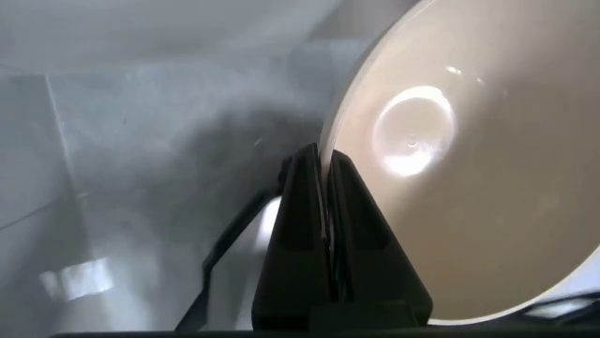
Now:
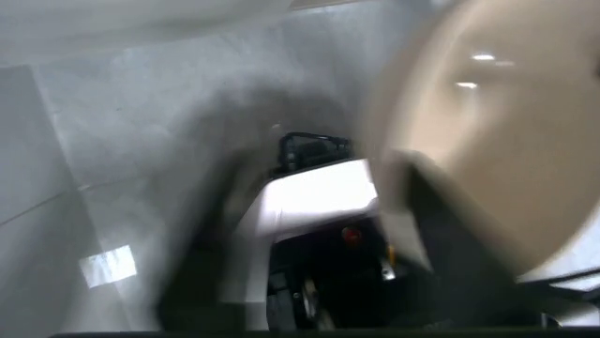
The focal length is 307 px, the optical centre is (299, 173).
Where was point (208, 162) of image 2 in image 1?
[207, 178]
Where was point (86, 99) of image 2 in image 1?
[94, 110]
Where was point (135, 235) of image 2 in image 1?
[127, 246]
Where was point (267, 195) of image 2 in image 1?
[267, 213]
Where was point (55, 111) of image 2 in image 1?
[62, 119]
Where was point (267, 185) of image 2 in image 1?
[268, 203]
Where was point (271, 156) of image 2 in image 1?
[272, 176]
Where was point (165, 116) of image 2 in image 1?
[169, 131]
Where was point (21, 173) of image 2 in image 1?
[25, 177]
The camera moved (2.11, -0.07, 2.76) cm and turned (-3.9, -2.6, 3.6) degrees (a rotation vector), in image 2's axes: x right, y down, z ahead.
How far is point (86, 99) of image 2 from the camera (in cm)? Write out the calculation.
Match in image 1: (94, 110)
Lens distortion: small
Without the rotation = (94, 110) rotated by (3.9, 2.6, -3.6) degrees = (107, 103)
Shift in x = 107 - 86 = 21 px
Pixels from centre = 107 - 299 = -192 px
Depth = (focal length * move right - pixels from centre * move ahead) / shift = (307 * 2.11 - (-192) * 2.76) / 21 = (647.77 - (-529.92)) / 21 = 1177.69 / 21 = 56.1 cm
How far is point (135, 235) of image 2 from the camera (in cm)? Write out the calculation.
Match in image 1: (127, 246)
Lens distortion: small
Without the rotation = (127, 246) rotated by (3.9, 2.6, -3.6) degrees = (151, 233)
Shift in x = 151 - 135 = 16 px
Pixels from centre = 151 - 299 = -148 px
Depth = (focal length * move right - pixels from centre * move ahead) / shift = (307 * 2.11 - (-148) * 2.76) / 16 = (647.77 - (-408.48)) / 16 = 1056.25 / 16 = 66.0 cm
